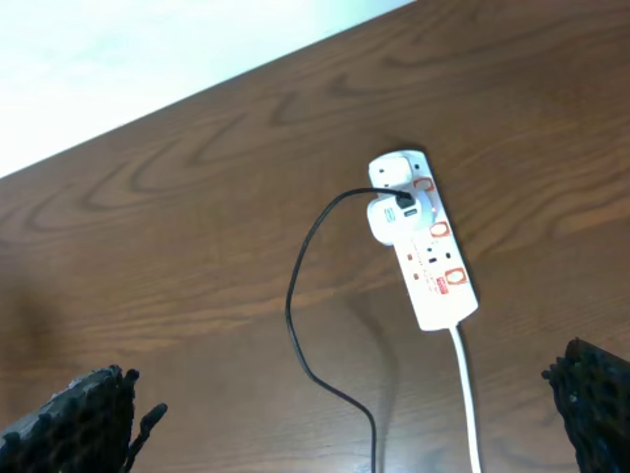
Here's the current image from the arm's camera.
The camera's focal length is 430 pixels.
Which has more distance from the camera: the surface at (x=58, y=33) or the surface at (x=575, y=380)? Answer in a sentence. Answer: The more distant is the surface at (x=58, y=33).
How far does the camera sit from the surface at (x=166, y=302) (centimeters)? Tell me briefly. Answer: Depth: 58.7 centimetres.
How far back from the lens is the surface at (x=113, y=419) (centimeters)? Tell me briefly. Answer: Approximately 9.2 centimetres.
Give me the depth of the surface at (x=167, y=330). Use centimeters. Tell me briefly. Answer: 57.8 centimetres or so.
